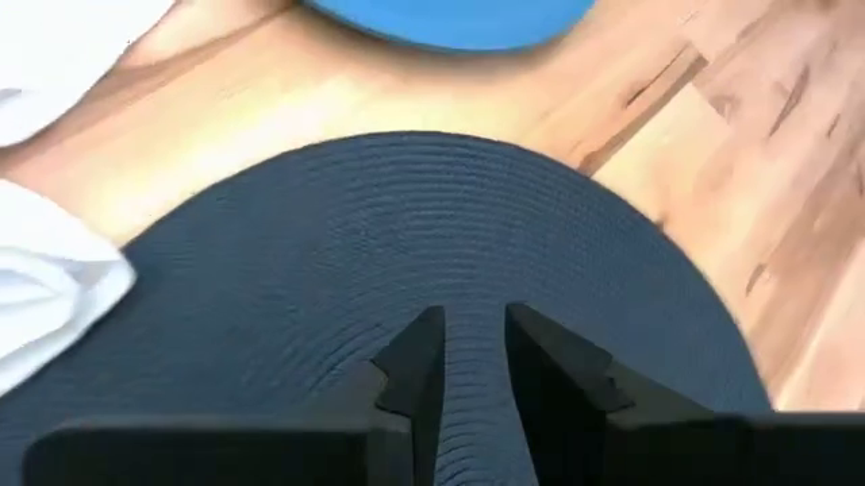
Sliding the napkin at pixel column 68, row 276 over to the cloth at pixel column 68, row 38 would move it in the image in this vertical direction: up.
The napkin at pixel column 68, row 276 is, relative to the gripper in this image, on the left.
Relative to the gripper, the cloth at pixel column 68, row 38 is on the left.
